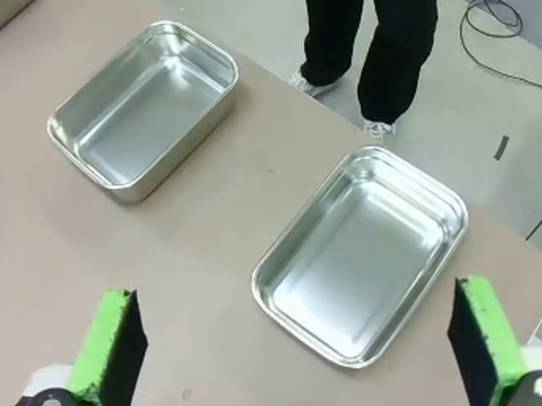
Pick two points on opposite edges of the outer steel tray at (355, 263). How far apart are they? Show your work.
Real span: about 13.7 cm
Opposite edges: (303, 210), (420, 298)
Apparent span = sqrt((420 - 303)^2 + (298 - 210)^2) = 146 px
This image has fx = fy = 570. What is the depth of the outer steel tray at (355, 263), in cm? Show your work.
Distance from the camera = focal length * real span / apparent span = 570 * 13.7 / 146 = 53.5 cm
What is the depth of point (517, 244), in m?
0.52
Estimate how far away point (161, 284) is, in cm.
51.9
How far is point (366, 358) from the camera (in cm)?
46.3
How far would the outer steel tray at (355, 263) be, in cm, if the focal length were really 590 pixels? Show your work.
Distance from the camera = focal length * real span / apparent span = 590 * 13.7 / 146 = 55.4 cm
